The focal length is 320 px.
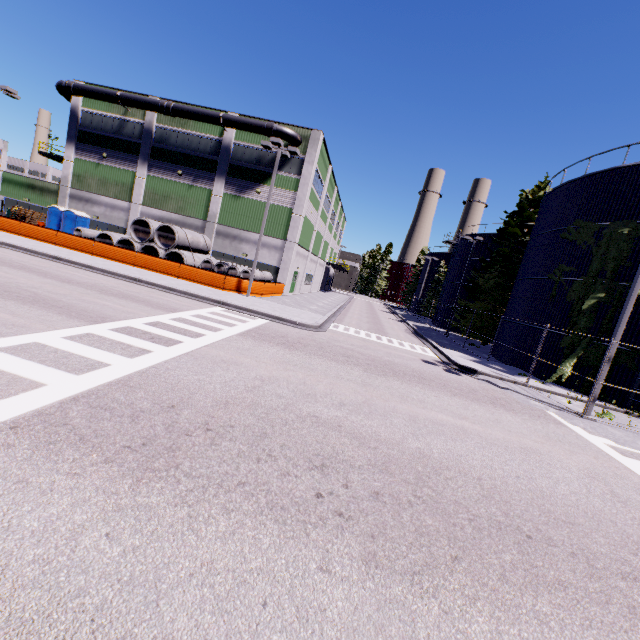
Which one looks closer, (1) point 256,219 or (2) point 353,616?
(2) point 353,616

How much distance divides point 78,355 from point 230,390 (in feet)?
10.8

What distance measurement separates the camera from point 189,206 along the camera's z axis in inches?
1219

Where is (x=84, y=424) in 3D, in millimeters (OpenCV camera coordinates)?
(-3412, 1514, 4637)

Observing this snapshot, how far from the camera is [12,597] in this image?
2.42m

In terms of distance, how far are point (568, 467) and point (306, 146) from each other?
29.6 metres

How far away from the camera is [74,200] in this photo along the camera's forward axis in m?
32.5

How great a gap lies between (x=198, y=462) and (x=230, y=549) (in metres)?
1.46

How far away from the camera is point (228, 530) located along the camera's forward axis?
3.48m

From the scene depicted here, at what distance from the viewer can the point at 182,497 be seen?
3771mm

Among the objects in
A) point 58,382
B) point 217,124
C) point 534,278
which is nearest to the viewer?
point 58,382

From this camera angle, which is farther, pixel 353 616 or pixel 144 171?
pixel 144 171

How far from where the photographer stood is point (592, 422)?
11.9 m

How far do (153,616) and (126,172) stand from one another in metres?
37.9

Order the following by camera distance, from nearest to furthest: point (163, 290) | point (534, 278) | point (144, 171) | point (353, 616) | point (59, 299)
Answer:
1. point (353, 616)
2. point (59, 299)
3. point (163, 290)
4. point (534, 278)
5. point (144, 171)

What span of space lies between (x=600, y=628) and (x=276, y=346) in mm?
9775

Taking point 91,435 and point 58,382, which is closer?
point 91,435

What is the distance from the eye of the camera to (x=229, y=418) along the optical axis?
5828 mm

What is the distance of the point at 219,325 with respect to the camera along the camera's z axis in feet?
41.8

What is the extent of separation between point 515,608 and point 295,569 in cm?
241

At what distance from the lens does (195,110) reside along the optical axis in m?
28.2

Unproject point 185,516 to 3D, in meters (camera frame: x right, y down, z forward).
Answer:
(-1.48, 2.16, 3.52)

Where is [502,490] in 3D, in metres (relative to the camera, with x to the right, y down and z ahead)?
(3.27, 3.06, 5.74)
